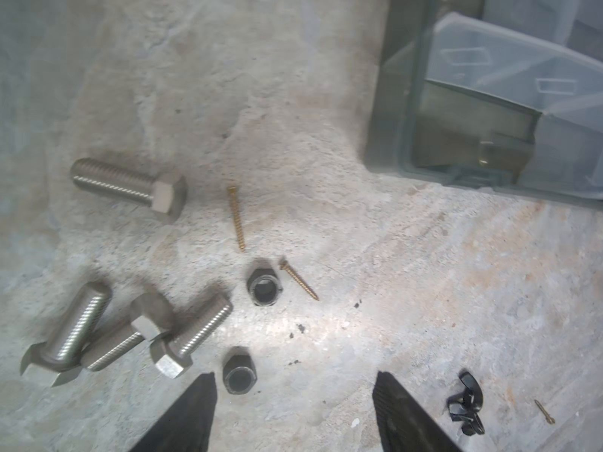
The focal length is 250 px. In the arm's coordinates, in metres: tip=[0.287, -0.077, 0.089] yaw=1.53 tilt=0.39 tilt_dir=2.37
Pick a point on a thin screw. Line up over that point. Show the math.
Thin screw: pixel (286, 267)
Where the gripper would land: (263, 304)
Error right in the picture ~ 0.017 m
Error up in the picture ~ 0.020 m
Picture right, in the arm's axes = (cos(yaw), sin(yaw)) = (cos(1.53), sin(1.53)) = (0.041, 0.999)
Picture up, in the arm's axes = (-sin(yaw), cos(yaw)) = (-0.999, 0.041)
Move = error right * picture right + error up * picture up = 0.017 * (0.041, 0.999) + 0.020 * (-0.999, 0.041) = (-0.019, 0.018) m
New position = tip + move = (0.287, -0.077) + (-0.019, 0.018) = (0.268, -0.059) m
Length of the move = sqrt((-0.019)**2 + 0.018**2) = 0.026 m
Lined up before the move (within 0.02 m)? 0.026 >= 0.02, so no
